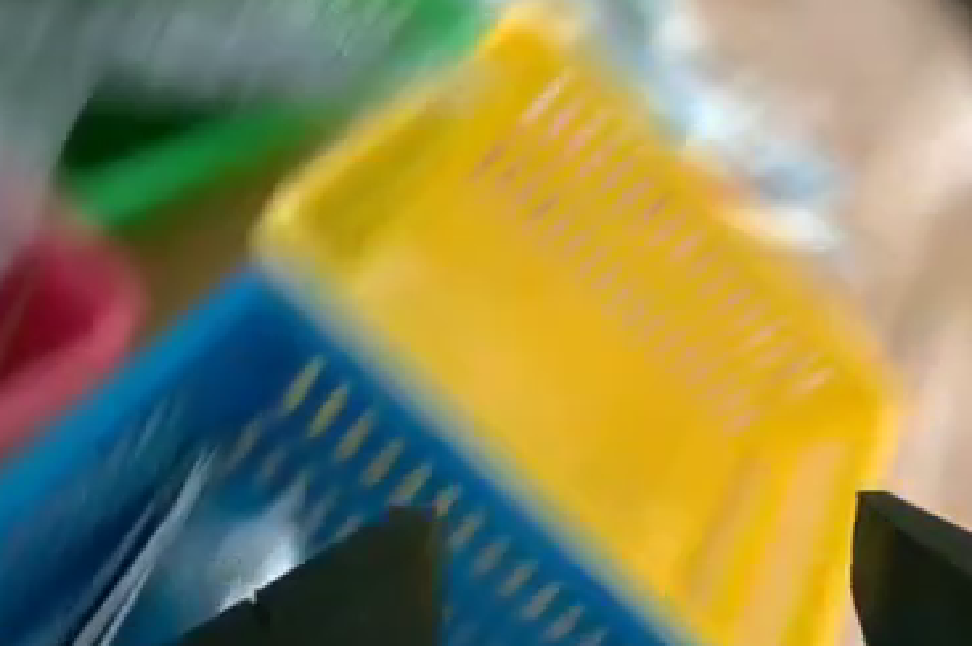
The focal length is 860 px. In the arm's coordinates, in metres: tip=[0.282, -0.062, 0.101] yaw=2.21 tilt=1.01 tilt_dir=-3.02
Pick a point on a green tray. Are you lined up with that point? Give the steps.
Green tray: at (144, 160)
Where the gripper would land if lowered straight down: (315, 639)
Error right in the image ≈ -0.062 m
Error up in the image ≈ 0.061 m
Image right, in the arm's axes = (cos(yaw), sin(yaw)) = (cos(2.21), sin(2.21)) = (-0.597, 0.803)
Image up, in the arm's axes = (-sin(yaw), cos(yaw)) = (-0.803, -0.597)
Move = error right × image right + error up × image up = -0.062 × (-0.597, 0.803) + 0.061 × (-0.803, -0.597) = (-0.012, -0.086) m
Goal = tip + move = (0.282, -0.062) + (-0.012, -0.086) = (0.270, -0.148) m
Length of the move = √((-0.012)² + (-0.086)²) = 0.087 m
Lined up (within 0.02 m)? 0.087 ≥ 0.02, so no
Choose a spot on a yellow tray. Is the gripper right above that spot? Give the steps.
Yellow tray: at (501, 229)
Where the gripper would land if lowered straight down: (315, 639)
Error right in the image ≈ 0.037 m
Error up in the image ≈ 0.119 m
Image right, in the arm's axes = (cos(yaw), sin(yaw)) = (cos(2.21), sin(2.21)) = (-0.597, 0.803)
Image up, in the arm's axes = (-sin(yaw), cos(yaw)) = (-0.803, -0.597)
Move = error right × image right + error up × image up = 0.037 × (-0.597, 0.803) + 0.119 × (-0.803, -0.597) = (-0.118, -0.041) m
Goal = tip + move = (0.282, -0.062) + (-0.118, -0.041) = (0.164, -0.103) m
Length of the move = √((-0.118)² + (-0.041)²) = 0.125 m
Lined up (within 0.02 m)? 0.125 ≥ 0.02, so no
